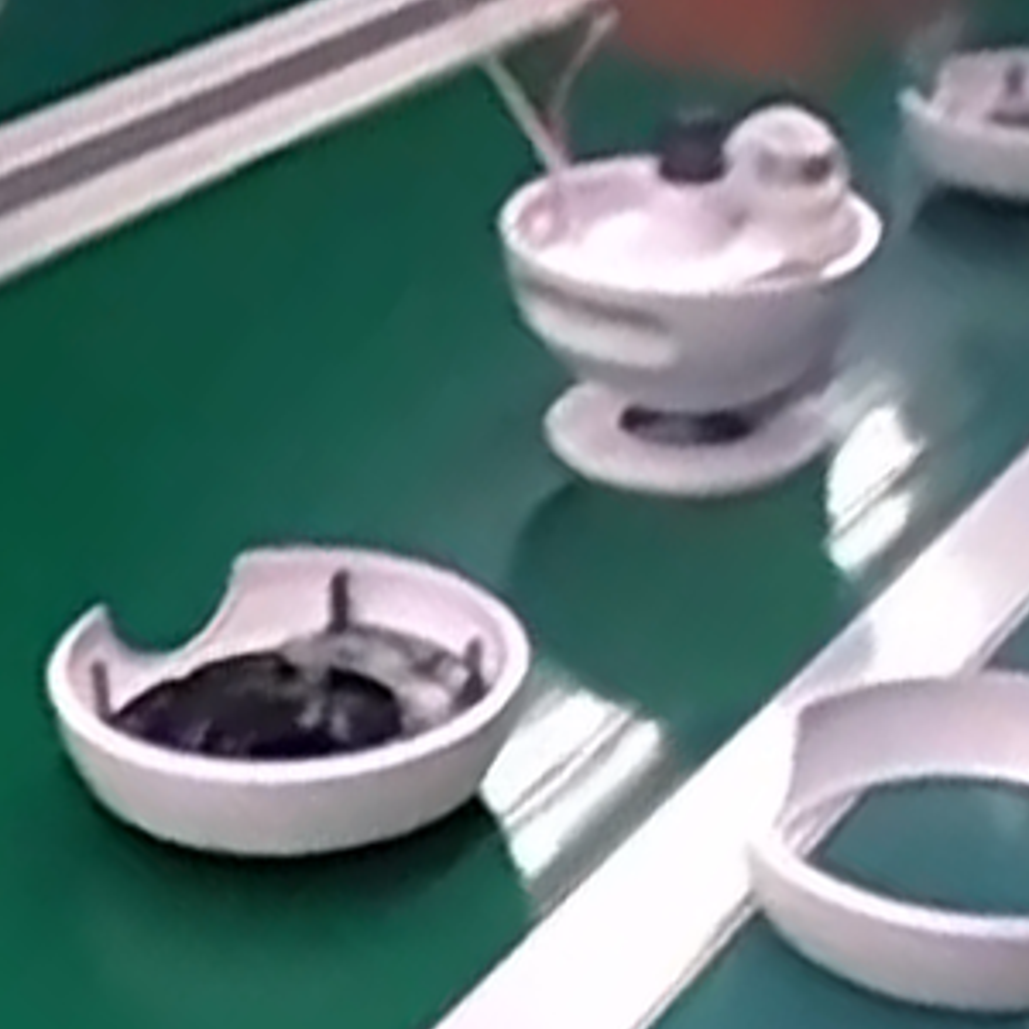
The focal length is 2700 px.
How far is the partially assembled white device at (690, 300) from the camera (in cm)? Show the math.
Endpoints: (690, 123), (690, 498)
Actual size: about 12.4 cm
Size in pixels = 498 - 123 = 375 px
Distance from the camera = focal length * actual size / size in pixels = 2700 * 12.4 / 375 = 89.3 cm
